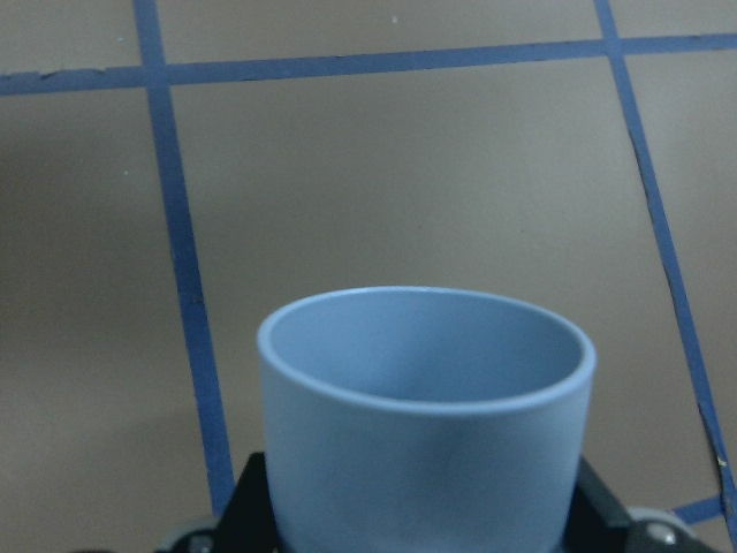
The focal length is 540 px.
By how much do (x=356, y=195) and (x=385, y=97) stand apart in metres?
0.052

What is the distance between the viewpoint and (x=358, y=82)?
255mm

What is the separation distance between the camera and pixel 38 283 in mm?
209

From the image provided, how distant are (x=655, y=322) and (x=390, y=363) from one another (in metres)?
0.178

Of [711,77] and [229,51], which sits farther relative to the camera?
[711,77]

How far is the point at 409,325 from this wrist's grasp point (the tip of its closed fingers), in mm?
44

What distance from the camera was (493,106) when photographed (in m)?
0.270

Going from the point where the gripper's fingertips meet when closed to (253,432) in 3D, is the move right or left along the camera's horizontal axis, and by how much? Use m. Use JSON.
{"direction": "left", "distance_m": 0.060}

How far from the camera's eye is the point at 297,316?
0.188 m

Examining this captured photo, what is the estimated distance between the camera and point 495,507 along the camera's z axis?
115 millimetres

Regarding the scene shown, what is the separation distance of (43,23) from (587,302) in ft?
0.909

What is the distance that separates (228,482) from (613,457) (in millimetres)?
179

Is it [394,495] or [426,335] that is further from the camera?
[426,335]

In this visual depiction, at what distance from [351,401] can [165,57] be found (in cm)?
19.4

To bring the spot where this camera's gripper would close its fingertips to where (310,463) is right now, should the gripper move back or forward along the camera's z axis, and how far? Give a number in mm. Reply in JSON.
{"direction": "back", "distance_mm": 42}

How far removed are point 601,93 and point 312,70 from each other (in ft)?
0.512

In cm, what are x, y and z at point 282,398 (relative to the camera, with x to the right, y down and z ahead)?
(-2.1, 2.8, 12.7)

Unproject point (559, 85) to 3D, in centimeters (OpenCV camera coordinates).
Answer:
(10.0, -10.2, 28.2)

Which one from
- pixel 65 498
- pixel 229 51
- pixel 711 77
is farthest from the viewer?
pixel 711 77

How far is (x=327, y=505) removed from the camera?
117 mm

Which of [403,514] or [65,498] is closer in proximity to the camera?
[403,514]

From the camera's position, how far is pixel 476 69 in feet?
0.890

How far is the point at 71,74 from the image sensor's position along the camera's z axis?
224 mm

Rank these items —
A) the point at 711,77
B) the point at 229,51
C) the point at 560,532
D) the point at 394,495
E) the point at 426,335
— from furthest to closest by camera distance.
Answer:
the point at 711,77 > the point at 229,51 > the point at 426,335 > the point at 560,532 > the point at 394,495

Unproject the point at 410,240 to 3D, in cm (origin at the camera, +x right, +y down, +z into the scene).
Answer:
(1.9, -1.8, 24.9)

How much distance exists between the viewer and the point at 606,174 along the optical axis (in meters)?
0.281

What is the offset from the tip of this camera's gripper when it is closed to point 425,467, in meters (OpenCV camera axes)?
(-0.001, -0.019, -0.052)
